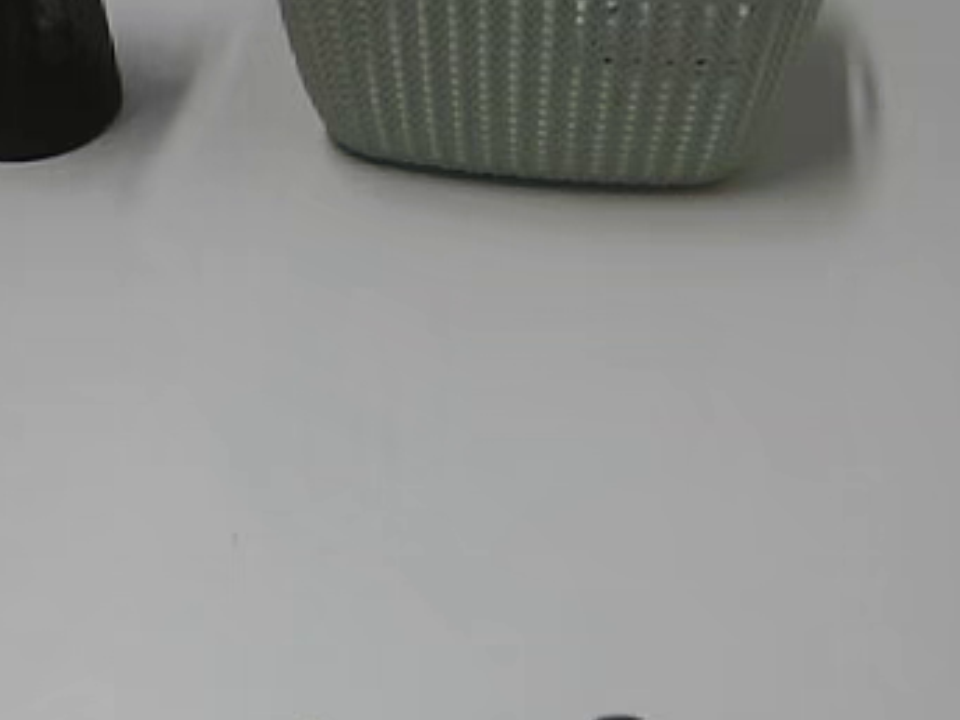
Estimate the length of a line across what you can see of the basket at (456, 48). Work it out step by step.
True size ≈ 17.9 cm
Opposite edges: (297, 57), (793, 57)
Size in pixels = 793 − 297 = 496 px
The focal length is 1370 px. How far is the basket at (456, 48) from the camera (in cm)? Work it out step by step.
Depth = focal length × true size ÷ size in pixels = 1370 × 17.9 ÷ 496 = 49.4 cm
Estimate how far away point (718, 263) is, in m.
0.503
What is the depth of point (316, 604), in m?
0.410
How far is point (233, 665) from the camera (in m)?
0.397
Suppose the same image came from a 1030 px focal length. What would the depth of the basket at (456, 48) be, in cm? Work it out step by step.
Depth = focal length × true size ÷ size in pixels = 1030 × 17.9 ÷ 496 = 37.2 cm
